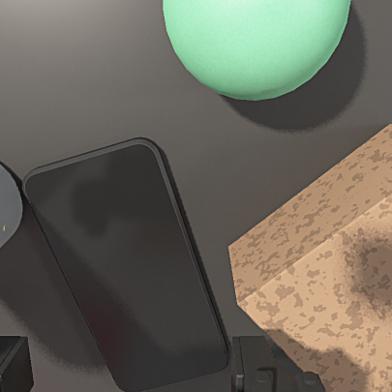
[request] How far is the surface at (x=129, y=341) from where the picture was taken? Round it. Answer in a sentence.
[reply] That's 24 cm.
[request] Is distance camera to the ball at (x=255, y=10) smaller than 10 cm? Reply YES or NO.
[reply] NO
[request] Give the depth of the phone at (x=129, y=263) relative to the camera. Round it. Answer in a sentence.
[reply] I'd say 22 cm.
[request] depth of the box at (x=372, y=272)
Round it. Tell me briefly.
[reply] Approximately 17 cm.
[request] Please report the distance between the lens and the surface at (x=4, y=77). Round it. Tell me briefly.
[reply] Approximately 20 cm.
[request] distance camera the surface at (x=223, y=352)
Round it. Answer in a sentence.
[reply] That's 24 cm.
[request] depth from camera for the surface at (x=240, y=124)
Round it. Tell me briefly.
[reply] 20 cm, roughly.
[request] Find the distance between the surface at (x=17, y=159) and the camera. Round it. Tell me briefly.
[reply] Around 21 cm.
